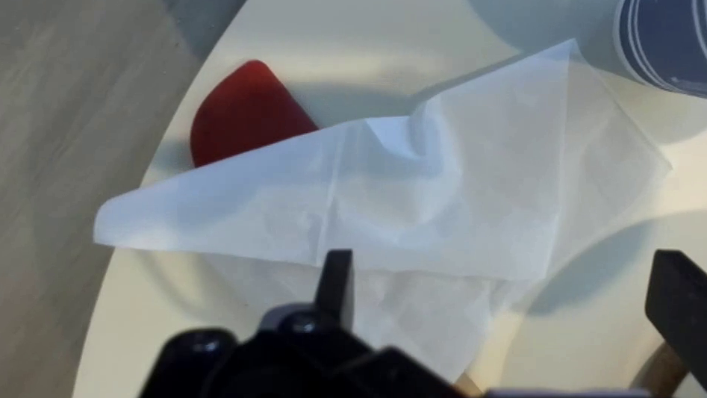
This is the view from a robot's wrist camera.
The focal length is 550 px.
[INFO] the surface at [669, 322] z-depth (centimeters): 14.1
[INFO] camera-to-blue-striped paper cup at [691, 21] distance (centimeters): 17.4
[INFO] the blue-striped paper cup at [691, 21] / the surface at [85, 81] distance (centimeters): 108.5
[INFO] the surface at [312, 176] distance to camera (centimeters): 25.5
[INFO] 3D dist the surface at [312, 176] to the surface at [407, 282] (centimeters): 7.6
